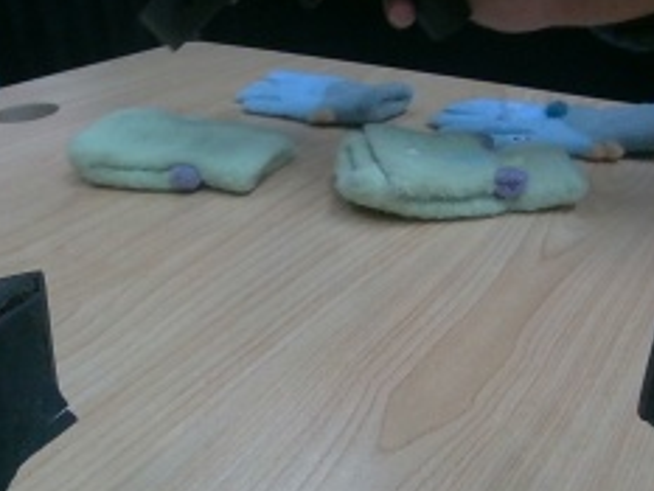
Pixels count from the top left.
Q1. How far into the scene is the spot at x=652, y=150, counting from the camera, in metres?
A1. 0.353 metres

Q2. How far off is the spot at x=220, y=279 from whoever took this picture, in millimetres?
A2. 247 millimetres

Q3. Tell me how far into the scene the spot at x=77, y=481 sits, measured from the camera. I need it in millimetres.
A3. 158 millimetres

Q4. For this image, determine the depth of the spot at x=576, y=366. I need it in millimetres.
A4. 200 millimetres

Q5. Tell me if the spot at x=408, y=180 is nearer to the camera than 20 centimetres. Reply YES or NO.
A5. NO

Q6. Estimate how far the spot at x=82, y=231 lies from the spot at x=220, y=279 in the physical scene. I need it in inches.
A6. 3.4 inches

